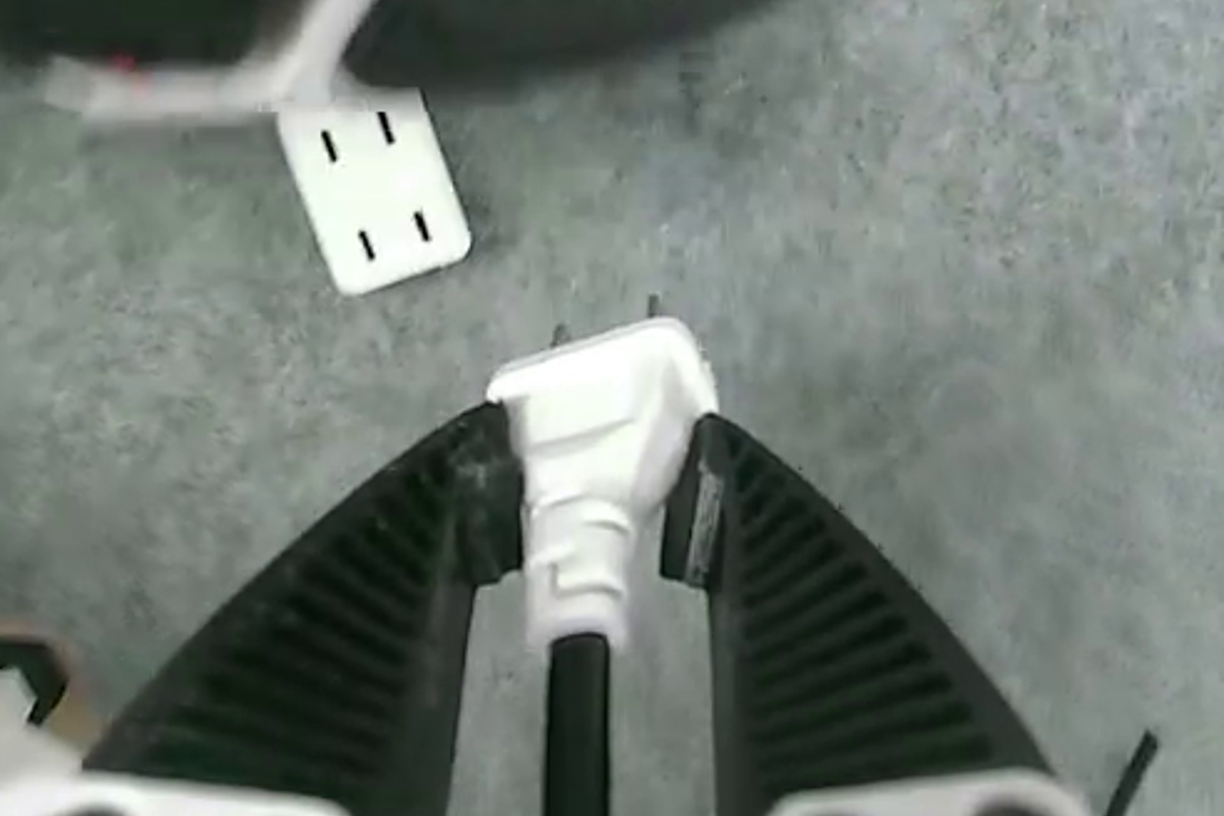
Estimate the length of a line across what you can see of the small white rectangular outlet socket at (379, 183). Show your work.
Real size ~ 3.1 cm
Endpoints: (307, 209), (443, 161)
Apparent size = sqrt((443 - 307)**2 + (209 - 161)**2) = 144 px
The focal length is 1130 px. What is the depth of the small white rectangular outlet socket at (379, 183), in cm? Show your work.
Distance = focal length * real size / apparent size = 1130 * 3.1 / 144 = 24.3 cm
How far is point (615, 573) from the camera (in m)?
0.12
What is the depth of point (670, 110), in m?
0.28
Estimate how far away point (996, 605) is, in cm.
32.5
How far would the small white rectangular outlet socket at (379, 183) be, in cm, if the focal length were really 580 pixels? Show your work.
Distance = focal length * real size / apparent size = 580 * 3.1 / 144 = 12.5 cm
